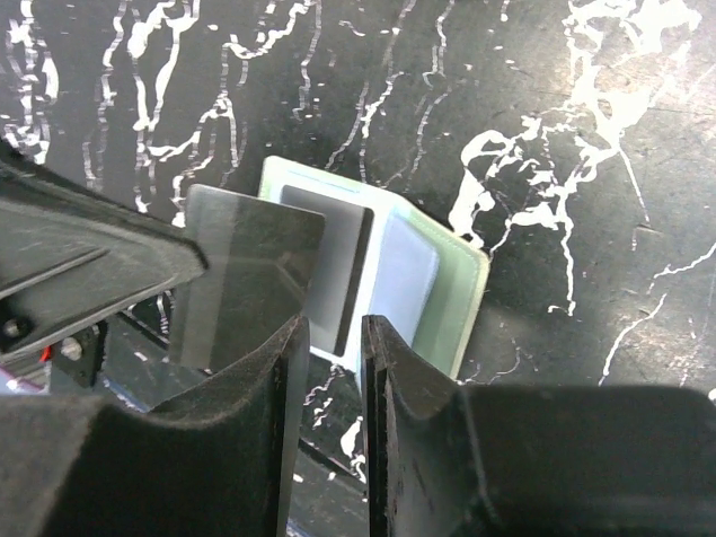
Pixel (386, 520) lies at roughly 8.1 cm from the camera.
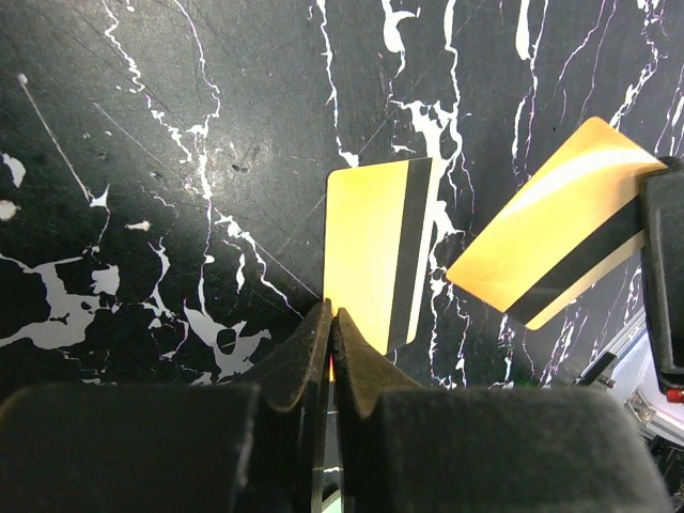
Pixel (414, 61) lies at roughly 13.3 cm from the camera.
